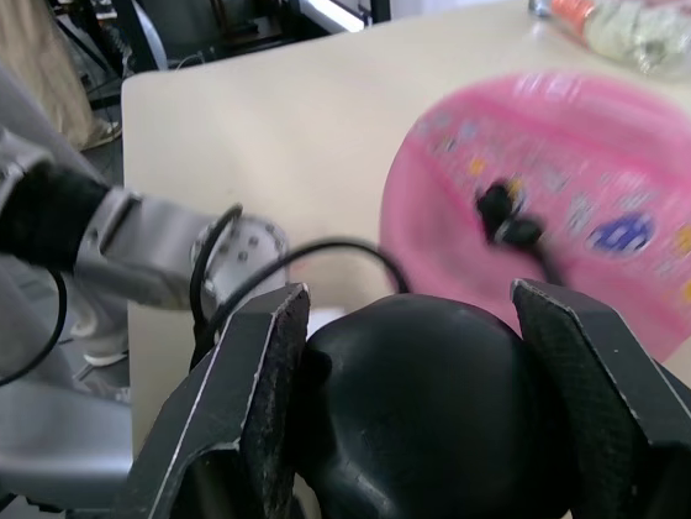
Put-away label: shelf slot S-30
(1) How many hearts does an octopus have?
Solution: An octopus has three hearts.
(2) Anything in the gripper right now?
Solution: A smooth, rounded black object sits between the jaws, but I can't tell whether it's actually being gripped.
(3) From where this photo was taken, how far away is the point @ (x=418, y=431)? (Unit: centimetres) Answer in a sentence.
Solution: Seen from the camera, the point @ (x=418, y=431) lies at a depth of 6.8 centimeters.
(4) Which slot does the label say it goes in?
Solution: It goes in shelf slot S-30.
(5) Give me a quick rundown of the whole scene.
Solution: A pale table fills most of the view, with a round pink item with colourful printed designs on it and a blurry black object over the pink. A silver robot arm with black cables is on the left, and dark gripper jaws are in the foreground with a rounded black object between them. A clear container with some orange-red on it is at the top right.
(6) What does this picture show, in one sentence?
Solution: A wrist camera view of dark gripper jaws over a pale table with a round pink patterned item on it and a silver robot arm at the left.
